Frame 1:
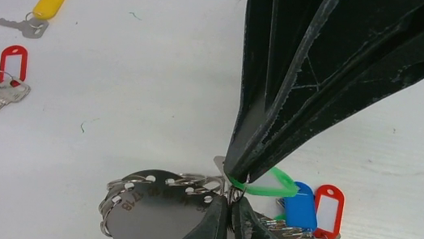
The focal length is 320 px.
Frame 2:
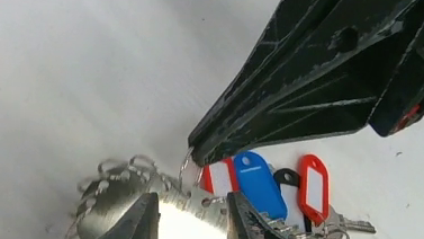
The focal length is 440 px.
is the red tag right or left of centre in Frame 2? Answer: right
